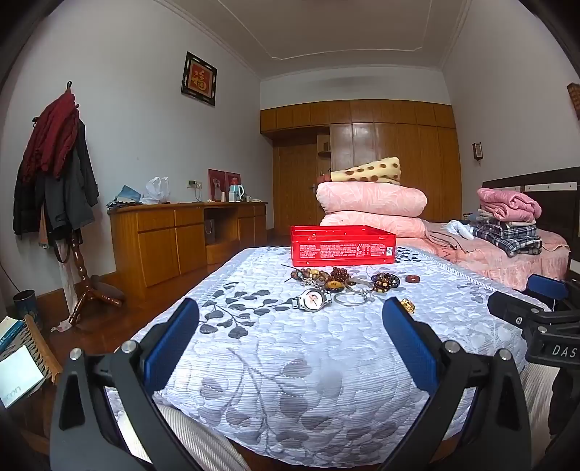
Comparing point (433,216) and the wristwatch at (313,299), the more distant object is point (433,216).
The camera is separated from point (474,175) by 2.40 metres.
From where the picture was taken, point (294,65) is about 3.32 metres away.
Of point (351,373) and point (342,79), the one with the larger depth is point (342,79).
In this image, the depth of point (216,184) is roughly 2.88 metres.
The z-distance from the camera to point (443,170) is 3.01 metres.
